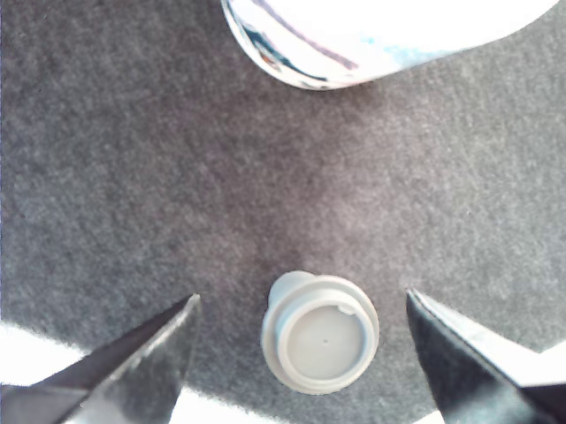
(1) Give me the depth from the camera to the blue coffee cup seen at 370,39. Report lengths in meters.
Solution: It's 0.076m away.
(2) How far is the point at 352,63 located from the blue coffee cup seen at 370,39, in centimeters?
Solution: Best guess: 1.6cm.
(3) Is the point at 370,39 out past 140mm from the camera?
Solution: no
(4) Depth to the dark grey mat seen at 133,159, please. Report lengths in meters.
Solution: Estimated at 0.141m.
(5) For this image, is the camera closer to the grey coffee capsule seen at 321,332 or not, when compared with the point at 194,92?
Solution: yes
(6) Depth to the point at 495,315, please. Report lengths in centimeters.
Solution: It's 17.9cm away.
